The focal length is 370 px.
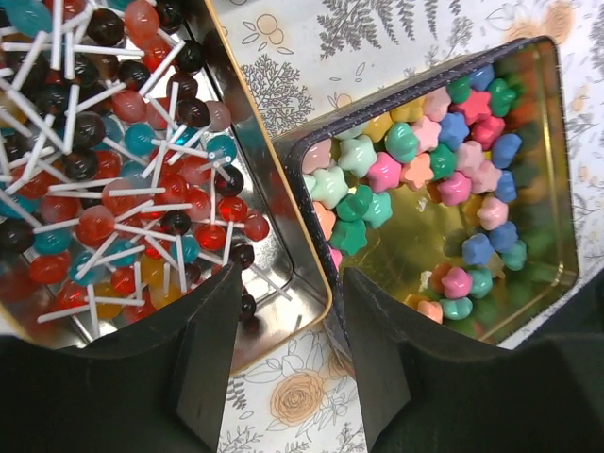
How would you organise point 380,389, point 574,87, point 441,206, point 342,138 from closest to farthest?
point 380,389, point 342,138, point 441,206, point 574,87

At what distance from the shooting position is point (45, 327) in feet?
0.48

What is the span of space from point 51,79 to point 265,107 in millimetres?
98

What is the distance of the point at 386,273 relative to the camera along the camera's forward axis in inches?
9.93

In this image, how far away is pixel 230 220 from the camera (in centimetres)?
19.0

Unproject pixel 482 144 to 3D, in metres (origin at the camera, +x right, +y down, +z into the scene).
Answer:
(0.125, -0.057, 0.244)

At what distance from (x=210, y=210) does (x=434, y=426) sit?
15.0 cm

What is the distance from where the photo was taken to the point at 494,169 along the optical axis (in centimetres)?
24.7

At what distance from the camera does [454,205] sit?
0.810 ft

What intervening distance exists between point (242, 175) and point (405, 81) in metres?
0.12

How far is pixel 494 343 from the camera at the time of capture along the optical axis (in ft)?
0.77

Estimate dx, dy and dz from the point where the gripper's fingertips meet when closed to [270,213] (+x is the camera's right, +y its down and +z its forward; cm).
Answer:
(-1.2, -2.7, 6.0)

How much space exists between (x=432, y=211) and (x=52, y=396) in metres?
0.25

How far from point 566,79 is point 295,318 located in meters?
0.29

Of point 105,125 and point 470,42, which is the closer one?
point 105,125

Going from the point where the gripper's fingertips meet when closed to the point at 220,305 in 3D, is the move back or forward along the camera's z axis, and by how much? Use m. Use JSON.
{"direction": "back", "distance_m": 0.038}

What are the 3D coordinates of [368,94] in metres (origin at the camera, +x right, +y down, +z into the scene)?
(0.044, -0.081, 0.222)

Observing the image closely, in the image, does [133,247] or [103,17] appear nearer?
[103,17]

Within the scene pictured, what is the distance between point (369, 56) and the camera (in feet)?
0.71

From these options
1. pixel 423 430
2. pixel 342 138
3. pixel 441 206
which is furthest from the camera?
pixel 441 206

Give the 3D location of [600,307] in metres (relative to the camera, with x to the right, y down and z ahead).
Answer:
(0.318, 0.080, 0.379)

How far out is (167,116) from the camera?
157mm

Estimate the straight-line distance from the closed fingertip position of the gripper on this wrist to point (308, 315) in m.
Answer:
0.05

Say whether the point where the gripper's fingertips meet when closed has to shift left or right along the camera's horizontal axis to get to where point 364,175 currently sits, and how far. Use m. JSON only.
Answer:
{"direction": "right", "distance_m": 0.042}

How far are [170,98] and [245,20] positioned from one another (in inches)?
2.40

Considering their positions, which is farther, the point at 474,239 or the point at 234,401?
the point at 474,239

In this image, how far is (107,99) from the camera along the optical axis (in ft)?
0.51
